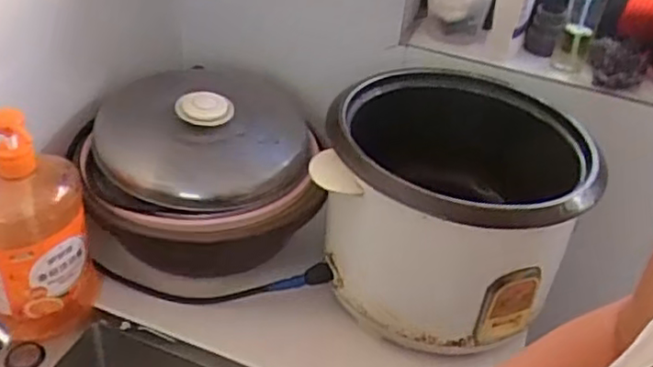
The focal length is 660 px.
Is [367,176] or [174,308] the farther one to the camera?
[174,308]

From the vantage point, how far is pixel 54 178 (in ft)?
2.310

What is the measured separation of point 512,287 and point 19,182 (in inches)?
20.23

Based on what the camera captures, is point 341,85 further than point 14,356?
Yes

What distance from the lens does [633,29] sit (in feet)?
2.833

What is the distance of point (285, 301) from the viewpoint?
80.3 centimetres

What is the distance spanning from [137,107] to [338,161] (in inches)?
12.79

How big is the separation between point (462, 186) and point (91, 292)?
469 millimetres

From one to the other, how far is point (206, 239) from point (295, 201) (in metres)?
0.112

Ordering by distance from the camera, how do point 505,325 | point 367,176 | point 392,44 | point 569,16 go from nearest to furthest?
point 367,176 → point 505,325 → point 569,16 → point 392,44

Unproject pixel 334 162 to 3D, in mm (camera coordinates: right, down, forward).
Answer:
(8, -21, 675)

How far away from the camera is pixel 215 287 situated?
86.8 centimetres

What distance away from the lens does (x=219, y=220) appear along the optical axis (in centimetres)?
74.3

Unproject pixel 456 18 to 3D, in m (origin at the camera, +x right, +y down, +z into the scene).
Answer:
(0.177, -0.224, 0.898)

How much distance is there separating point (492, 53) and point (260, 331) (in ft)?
1.520

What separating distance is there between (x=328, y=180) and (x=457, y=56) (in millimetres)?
310

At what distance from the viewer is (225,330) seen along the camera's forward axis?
778mm

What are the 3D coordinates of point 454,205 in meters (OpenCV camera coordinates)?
(0.119, 0.021, 0.618)

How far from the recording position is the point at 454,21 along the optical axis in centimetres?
90.3

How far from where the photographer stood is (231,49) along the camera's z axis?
910 millimetres

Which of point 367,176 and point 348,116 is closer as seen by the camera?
point 367,176

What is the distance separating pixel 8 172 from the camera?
26.02 inches

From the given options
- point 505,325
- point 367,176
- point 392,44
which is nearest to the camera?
point 367,176
